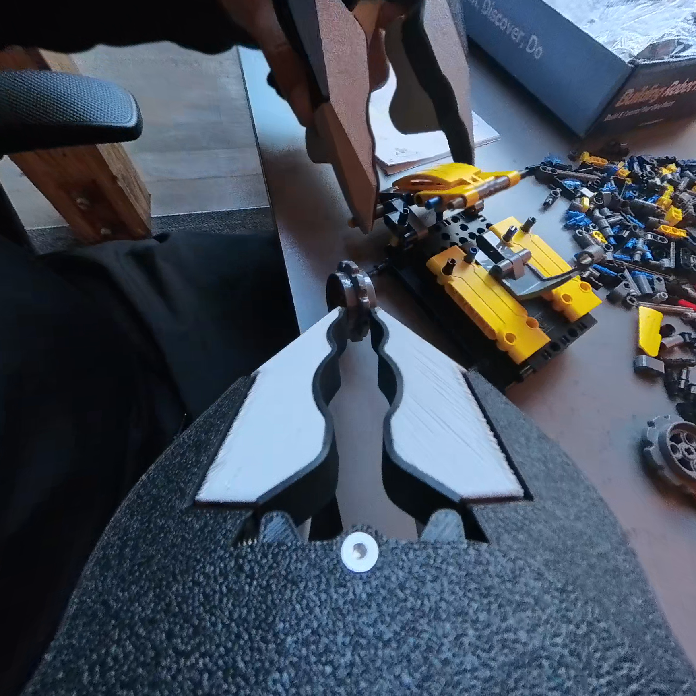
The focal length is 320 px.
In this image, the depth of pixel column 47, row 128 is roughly 28 cm.
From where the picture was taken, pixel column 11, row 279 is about 19 cm away.
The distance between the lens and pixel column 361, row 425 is 17 cm.
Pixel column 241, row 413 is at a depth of 8 cm.
